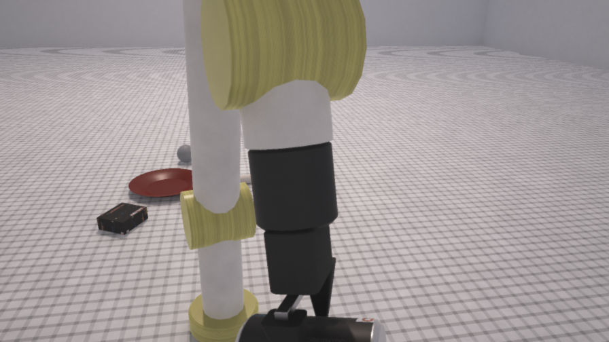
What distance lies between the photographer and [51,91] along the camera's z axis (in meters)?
2.318

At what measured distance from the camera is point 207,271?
0.629 meters

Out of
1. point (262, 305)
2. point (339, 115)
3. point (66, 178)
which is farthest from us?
point (339, 115)

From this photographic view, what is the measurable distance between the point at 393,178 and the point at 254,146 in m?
1.026

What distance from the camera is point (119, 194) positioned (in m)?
1.144

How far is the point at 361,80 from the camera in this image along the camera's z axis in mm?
2763

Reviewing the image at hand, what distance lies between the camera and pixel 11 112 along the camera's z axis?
1.892 meters

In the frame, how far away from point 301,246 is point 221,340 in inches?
16.79

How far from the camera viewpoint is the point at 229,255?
62.4 cm

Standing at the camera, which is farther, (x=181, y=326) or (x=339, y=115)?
(x=339, y=115)

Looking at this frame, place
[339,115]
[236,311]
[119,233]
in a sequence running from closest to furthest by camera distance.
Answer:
[236,311] → [119,233] → [339,115]

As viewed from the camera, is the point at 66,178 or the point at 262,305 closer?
the point at 262,305

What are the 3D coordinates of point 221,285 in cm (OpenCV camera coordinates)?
(-12.2, 16.9, 63.7)

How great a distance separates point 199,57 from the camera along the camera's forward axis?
1.553 ft

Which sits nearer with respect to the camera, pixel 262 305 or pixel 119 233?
pixel 262 305

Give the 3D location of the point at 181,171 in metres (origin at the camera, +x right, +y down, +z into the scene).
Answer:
(-0.360, 0.001, 1.257)

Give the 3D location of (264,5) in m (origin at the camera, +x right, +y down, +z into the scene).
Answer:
(-0.024, -0.099, 0.257)

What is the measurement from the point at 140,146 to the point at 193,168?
1.037m

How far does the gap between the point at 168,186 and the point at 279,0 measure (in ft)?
3.294

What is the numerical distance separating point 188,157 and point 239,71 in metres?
1.131

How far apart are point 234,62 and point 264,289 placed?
23.66 inches

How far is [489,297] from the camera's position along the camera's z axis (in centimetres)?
77.2

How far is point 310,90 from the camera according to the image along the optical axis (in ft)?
0.922
